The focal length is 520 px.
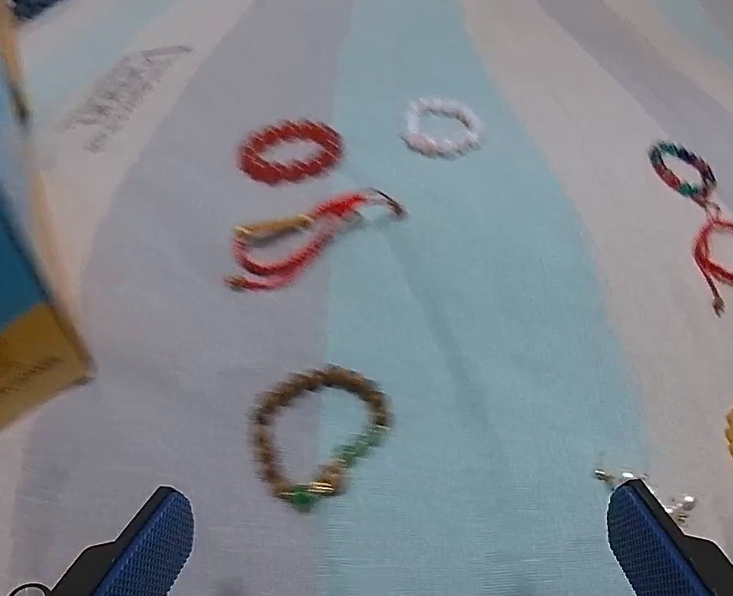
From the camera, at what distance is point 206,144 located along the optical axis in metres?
0.368

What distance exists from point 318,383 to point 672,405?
0.559ft

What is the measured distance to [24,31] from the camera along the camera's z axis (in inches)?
30.14

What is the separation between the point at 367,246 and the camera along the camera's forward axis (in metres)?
0.284

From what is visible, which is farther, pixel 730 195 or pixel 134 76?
pixel 134 76

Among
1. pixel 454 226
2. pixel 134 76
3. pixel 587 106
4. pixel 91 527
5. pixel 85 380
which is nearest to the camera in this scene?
pixel 91 527

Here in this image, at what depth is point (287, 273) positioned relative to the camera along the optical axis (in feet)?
0.885

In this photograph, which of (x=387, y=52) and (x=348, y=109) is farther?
(x=387, y=52)

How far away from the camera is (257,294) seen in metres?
0.261

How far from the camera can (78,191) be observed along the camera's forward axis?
0.335 m

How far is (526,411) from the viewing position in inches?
8.49

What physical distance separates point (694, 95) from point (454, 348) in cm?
49.0

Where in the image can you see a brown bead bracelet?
(321, 439)

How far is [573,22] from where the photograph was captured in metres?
0.623

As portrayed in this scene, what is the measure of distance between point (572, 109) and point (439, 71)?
132mm

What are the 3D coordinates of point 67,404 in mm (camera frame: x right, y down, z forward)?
(-148, 48, 218)

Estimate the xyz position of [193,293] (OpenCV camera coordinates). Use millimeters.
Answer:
(-92, -4, 263)

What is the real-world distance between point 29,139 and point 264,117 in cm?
25.3
